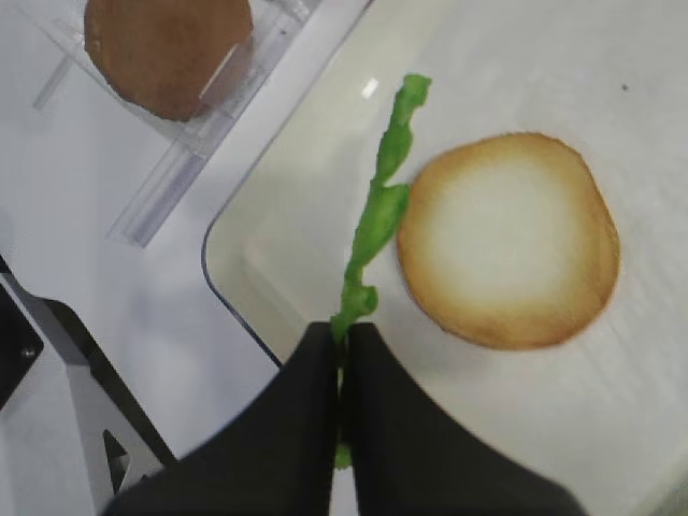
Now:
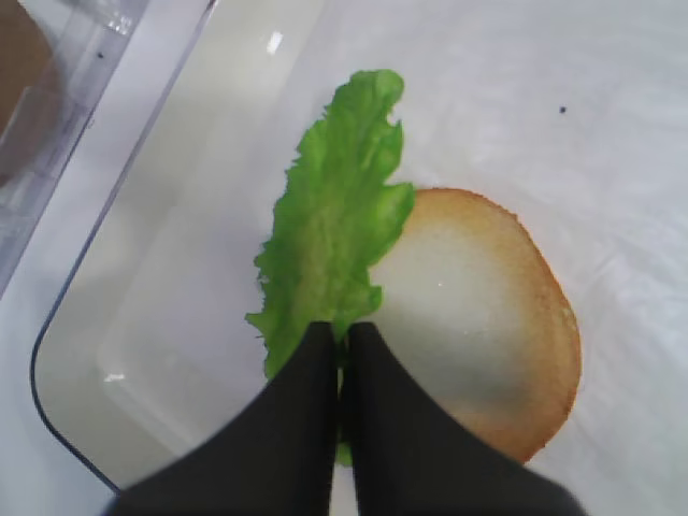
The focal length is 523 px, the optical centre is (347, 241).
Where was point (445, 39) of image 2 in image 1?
[545, 33]
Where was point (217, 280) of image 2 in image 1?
[343, 198]
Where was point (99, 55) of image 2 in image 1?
[282, 32]
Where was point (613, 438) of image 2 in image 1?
[640, 336]
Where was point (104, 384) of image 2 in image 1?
[246, 269]
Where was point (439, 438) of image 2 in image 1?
on the gripper
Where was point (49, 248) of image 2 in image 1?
[220, 170]
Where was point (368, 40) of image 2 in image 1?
[486, 31]
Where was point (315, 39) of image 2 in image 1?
[445, 28]
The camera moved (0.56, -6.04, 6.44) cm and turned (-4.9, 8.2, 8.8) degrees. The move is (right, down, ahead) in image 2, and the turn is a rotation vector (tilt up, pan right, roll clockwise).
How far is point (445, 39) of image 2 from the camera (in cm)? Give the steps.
Match in image 1: (545, 33)
Lens distortion: small
With the camera's turn undone = (545, 33) rotated by (4.9, -8.2, -8.8) degrees = (433, -34)
Shift in y = -34 − 39 = -73 px
Pixels from centre = -34 − 241 = -275 px
Depth = (focal length × move down − pixels from centre × move ahead) / shift = (523 × (-6.04) − (-275) × 6.44) / (-73) = (-3158.92 − (-1771)) / (-73) = -1387.92 / (-73) = 19.0 cm
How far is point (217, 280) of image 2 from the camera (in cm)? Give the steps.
Match in image 1: (343, 198)
Lens distortion: small
With the camera's turn undone = (343, 198) rotated by (4.9, -8.2, -8.8) degrees = (257, 159)
Shift in y = 159 − 280 = -121 px
Pixels from centre = 159 − 241 = -82 px
Depth = (focal length × move down − pixels from centre × move ahead) / shift = (523 × (-6.04) − (-82) × 6.44) / (-121) = (-3158.92 − (-528.08)) / (-121) = -2630.84 / (-121) = 21.7 cm
